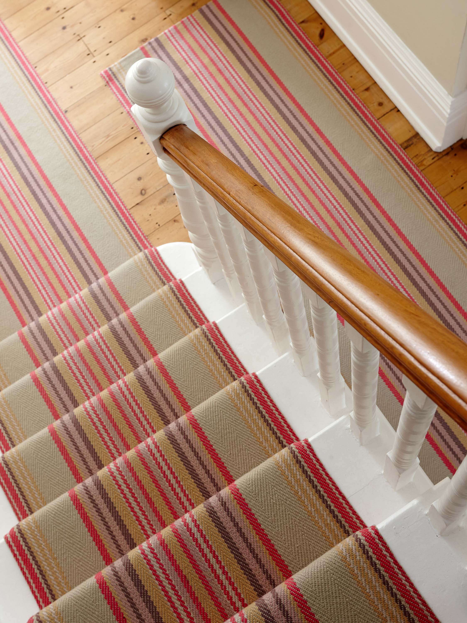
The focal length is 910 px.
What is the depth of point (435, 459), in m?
2.576
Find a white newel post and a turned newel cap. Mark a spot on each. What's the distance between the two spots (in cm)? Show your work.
White newel post: pixel (153, 126), depth ≈ 192.2 cm
Turned newel cap: pixel (149, 83), depth ≈ 183.7 cm
Offset in the image plane ≈ 6.9 cm
Depth offset = 192.2 - 183.7 = 8.5 cm
Total distance = √(offset in the image plane² + depth offset²) = √(6.9² + 8.5²) = 10.9 cm
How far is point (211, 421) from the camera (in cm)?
224.1
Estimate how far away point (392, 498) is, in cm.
203.8
